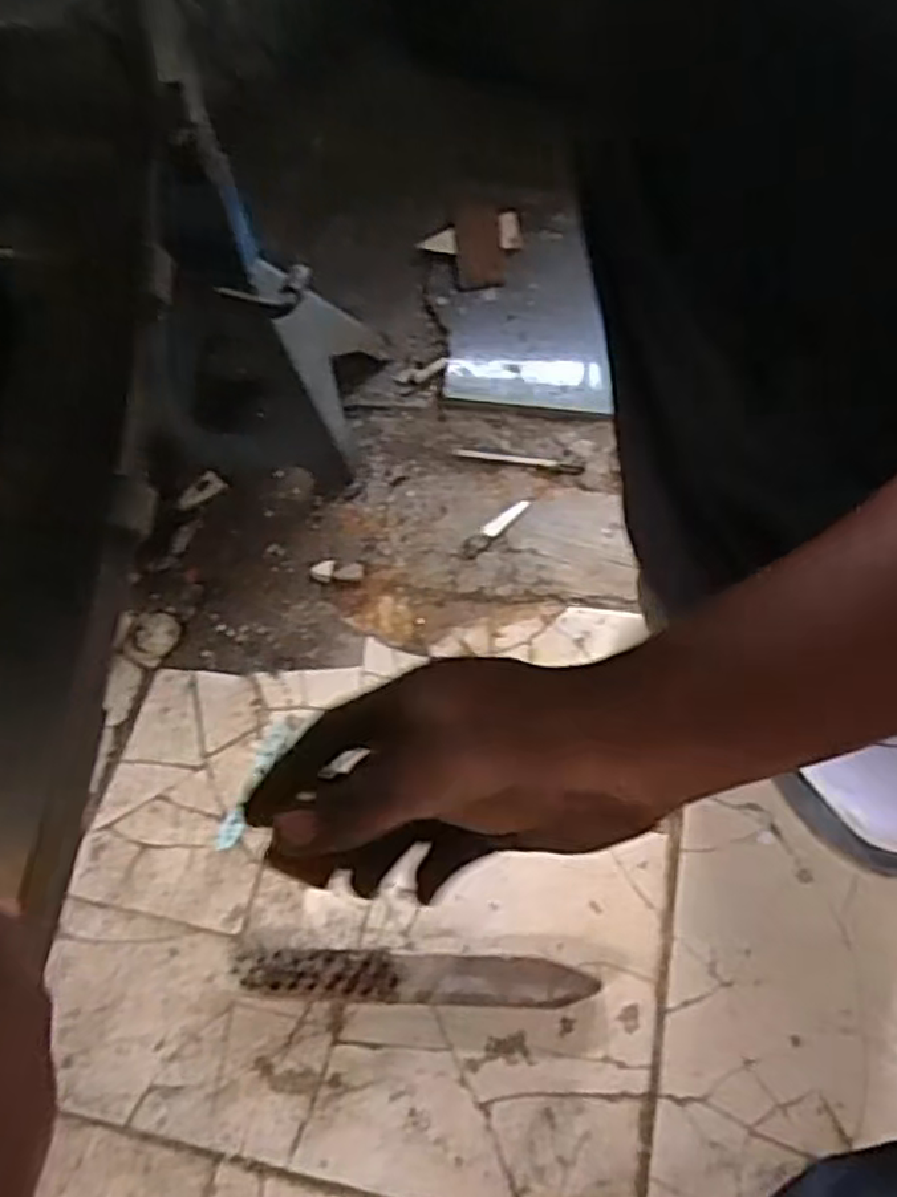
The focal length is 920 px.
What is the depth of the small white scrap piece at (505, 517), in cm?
77.7
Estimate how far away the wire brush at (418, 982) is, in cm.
58.0
